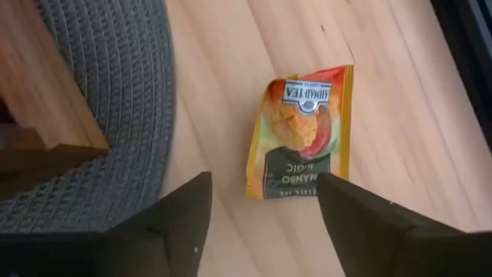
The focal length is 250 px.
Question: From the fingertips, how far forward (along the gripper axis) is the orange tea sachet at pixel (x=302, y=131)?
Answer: 1.2 inches

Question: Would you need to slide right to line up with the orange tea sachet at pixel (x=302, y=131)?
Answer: yes

